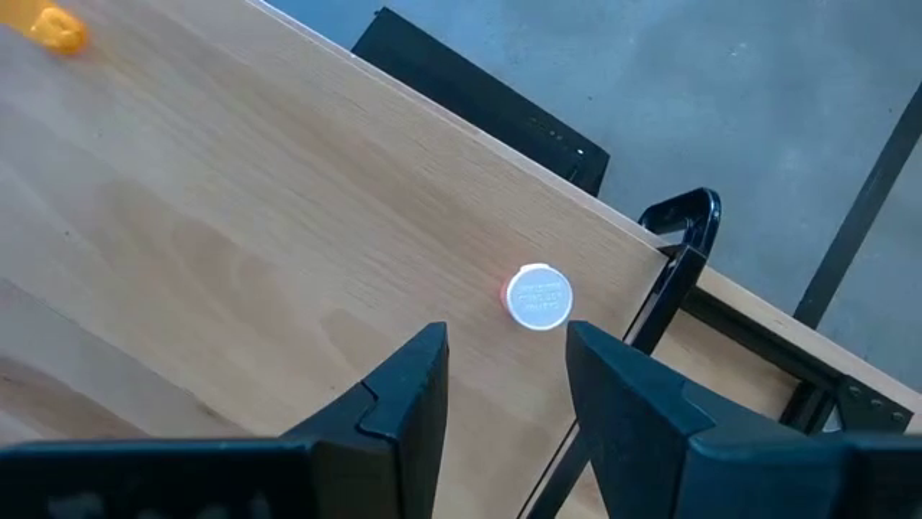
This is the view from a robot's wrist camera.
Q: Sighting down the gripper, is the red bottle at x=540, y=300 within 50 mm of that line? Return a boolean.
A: true
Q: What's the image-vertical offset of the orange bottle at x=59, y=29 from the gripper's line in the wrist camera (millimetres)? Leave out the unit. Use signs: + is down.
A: -83
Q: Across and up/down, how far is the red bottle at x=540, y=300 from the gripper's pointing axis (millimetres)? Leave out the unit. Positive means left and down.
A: [-18, 26]
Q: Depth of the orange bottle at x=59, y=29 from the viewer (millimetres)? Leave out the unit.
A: 241
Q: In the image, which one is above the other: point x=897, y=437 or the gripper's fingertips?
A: the gripper's fingertips
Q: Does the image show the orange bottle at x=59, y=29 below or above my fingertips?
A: above
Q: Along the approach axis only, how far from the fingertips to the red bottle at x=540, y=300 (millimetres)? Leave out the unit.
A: 75
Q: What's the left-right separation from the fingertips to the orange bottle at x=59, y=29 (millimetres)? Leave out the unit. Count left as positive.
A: 224
